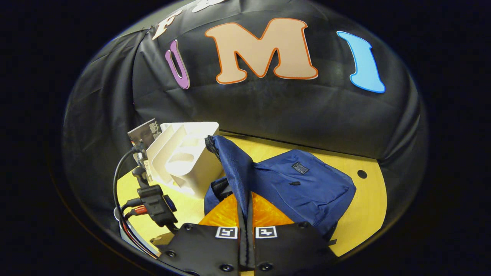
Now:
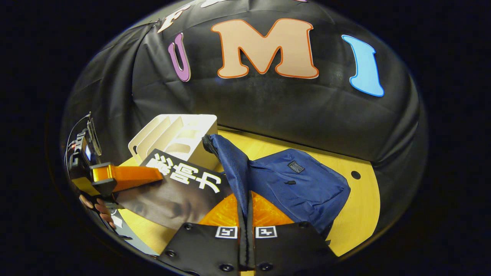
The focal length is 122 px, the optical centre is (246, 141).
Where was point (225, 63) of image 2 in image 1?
[223, 68]
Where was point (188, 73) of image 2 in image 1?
[188, 80]
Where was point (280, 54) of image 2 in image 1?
[278, 56]
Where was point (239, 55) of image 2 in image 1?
[236, 59]
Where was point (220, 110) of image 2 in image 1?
[223, 116]
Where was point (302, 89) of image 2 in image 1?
[302, 91]
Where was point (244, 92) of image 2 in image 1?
[245, 96]
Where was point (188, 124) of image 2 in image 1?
[191, 132]
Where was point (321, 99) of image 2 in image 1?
[322, 99]
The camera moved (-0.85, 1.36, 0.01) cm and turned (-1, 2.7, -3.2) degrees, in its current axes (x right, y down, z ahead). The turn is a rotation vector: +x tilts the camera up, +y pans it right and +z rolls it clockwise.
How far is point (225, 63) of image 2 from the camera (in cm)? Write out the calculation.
Same point in image 1: (223, 68)
Lens distortion: too large to triangulate
Depth by eye ≈ 37.7 cm
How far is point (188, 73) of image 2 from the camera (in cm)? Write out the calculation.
Same point in image 1: (188, 80)
Lens distortion: too large to triangulate
Depth by eye ≈ 45.1 cm
